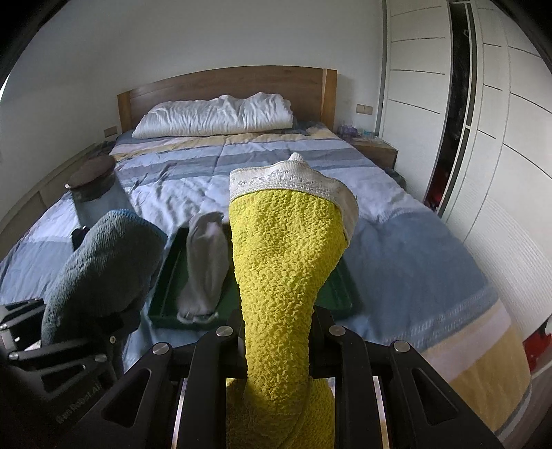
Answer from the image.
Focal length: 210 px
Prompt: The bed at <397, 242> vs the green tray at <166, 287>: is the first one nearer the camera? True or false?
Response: false

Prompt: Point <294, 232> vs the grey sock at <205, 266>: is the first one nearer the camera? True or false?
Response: true

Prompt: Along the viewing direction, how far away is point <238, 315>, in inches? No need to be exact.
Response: Looks like 4 in.

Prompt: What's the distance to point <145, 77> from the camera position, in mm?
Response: The camera is 1118 mm from point <145, 77>.

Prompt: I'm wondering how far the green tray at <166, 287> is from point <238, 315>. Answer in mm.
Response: Around 307 mm, point to point.

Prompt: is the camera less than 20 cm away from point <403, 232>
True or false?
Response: false

